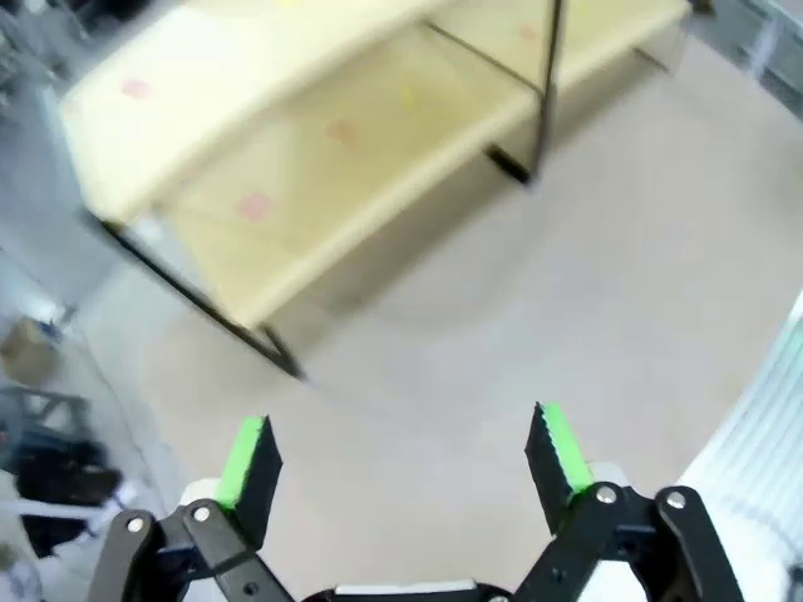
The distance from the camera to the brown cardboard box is 144 cm.
